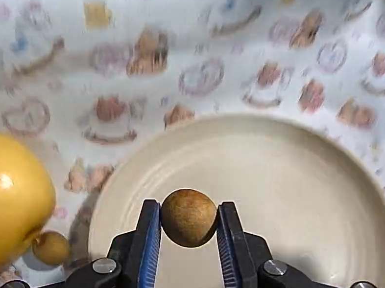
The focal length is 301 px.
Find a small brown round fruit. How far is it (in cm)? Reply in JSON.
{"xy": [187, 217], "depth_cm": 11.1}
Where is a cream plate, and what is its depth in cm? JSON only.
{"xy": [309, 197], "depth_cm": 20.2}
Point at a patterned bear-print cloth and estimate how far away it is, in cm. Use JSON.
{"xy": [235, 60], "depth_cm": 22.3}
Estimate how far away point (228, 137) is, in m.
0.235
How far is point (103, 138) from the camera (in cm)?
22.7
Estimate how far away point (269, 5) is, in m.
0.194
